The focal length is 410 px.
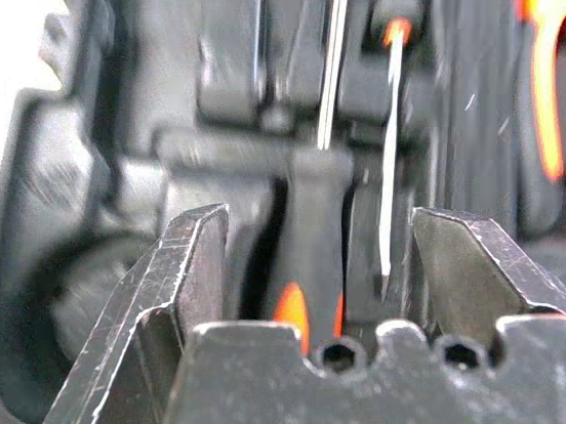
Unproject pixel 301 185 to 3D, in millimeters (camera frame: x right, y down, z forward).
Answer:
(7, -9, 139)

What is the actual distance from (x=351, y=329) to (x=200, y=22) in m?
0.123

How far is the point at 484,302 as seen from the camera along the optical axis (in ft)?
0.240

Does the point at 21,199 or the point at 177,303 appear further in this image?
the point at 21,199

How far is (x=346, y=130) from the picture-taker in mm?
148

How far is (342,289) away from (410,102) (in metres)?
0.071

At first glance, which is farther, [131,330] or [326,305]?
[326,305]

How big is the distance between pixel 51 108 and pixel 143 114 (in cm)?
2.9

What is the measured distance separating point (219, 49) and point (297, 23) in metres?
0.032

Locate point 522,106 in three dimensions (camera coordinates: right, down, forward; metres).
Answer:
(0.086, -0.038, 0.142)

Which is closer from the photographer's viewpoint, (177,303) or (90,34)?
(177,303)

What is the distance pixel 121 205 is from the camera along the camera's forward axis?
13.5cm

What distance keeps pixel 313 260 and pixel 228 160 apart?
1.82 inches

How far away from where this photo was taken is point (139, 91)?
5.84 inches

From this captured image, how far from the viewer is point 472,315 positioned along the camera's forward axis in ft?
0.255

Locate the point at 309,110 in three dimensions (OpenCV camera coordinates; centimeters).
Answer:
(0.9, -3.7, 14.5)

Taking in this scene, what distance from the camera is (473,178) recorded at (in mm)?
135

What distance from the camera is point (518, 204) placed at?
138mm

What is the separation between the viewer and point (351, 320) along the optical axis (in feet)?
0.446

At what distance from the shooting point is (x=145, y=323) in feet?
0.201

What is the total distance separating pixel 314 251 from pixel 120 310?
3.09 inches
